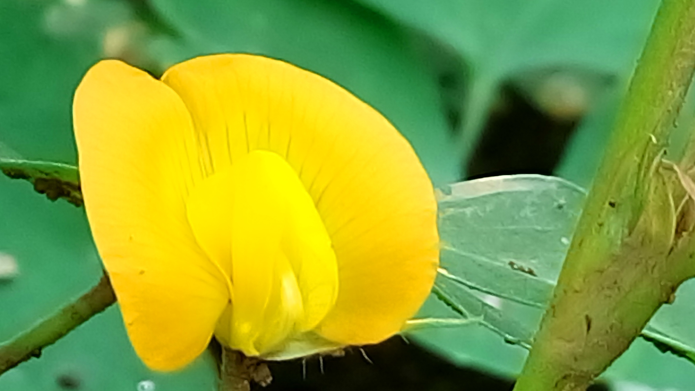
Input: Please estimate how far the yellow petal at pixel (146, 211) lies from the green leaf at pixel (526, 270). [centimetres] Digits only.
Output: 1.9
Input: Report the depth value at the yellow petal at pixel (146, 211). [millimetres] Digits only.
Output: 68
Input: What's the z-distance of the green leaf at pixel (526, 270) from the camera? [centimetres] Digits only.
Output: 8.0
